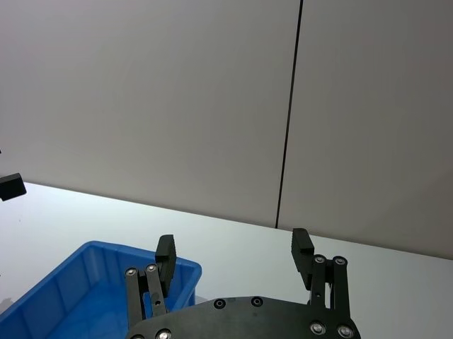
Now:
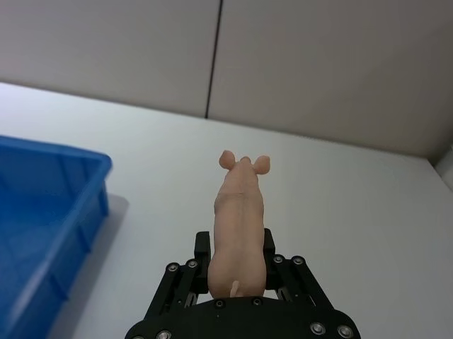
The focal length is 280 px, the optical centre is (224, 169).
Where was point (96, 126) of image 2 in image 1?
[186, 236]
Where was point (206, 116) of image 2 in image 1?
[276, 226]
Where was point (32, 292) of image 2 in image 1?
out of view
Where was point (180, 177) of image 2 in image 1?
[254, 283]
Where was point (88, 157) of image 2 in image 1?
[185, 265]
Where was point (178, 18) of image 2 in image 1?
[252, 152]
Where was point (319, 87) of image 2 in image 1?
[379, 200]
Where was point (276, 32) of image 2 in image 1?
[332, 158]
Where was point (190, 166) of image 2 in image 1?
[263, 273]
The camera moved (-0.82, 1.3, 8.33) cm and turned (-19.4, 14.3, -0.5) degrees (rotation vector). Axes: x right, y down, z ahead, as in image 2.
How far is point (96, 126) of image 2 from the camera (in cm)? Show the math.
In image 1: (186, 236)
Lens distortion: small
Corrected for the turn = (186, 236) rotated by (19.4, -14.3, 0.5) degrees = (112, 140)
Shift in x = 112 - 96 = 16 px
Pixels from centre = 112 - 224 = -112 px
Depth = (focal length × move right - pixels from centre × move ahead) / shift = (280 × (-0.82) - (-112) × 8.33) / 16 = (-229.6 - (-932.96)) / 16 = 703.36 / 16 = 44.0 cm
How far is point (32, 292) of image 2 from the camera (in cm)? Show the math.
In image 1: out of view, so can't triangulate
Depth ≈ 18.2 cm
